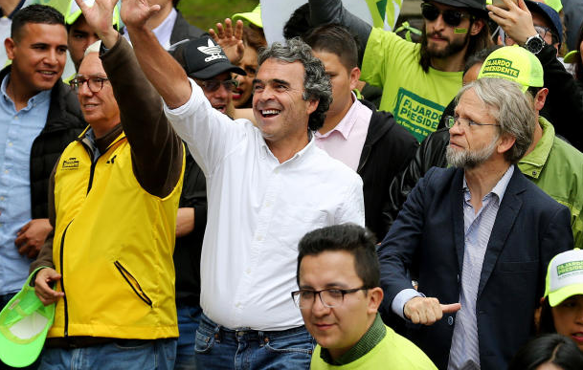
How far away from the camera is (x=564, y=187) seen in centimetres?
1082

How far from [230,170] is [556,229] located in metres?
1.37

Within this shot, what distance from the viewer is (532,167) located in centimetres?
1080

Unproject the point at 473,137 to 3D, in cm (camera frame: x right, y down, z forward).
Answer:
(73, -19, 989)

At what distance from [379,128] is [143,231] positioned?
1.91 m

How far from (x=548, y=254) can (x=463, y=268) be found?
1.17 ft

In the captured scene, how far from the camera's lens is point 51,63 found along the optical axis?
12.7 m

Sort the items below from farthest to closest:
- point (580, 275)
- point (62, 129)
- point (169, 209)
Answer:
point (62, 129) → point (169, 209) → point (580, 275)

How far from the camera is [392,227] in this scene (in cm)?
1028

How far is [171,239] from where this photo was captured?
1071 centimetres

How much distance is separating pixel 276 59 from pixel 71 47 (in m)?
4.36

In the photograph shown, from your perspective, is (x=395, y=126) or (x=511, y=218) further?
(x=395, y=126)

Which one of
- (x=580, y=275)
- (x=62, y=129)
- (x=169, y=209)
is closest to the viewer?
(x=580, y=275)

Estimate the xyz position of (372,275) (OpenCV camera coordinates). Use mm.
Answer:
(289, 323, 8739)

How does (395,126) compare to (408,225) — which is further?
(395,126)

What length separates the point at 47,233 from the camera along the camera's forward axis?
12232mm

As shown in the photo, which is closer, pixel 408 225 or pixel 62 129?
pixel 408 225

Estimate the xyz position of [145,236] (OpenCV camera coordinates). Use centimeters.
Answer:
(-62, 22, 1041)

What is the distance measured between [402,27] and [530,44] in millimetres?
3963

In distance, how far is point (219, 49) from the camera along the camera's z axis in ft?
41.1

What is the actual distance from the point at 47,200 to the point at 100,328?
2.42 meters

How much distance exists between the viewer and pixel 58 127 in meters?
12.6

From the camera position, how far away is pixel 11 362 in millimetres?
10174
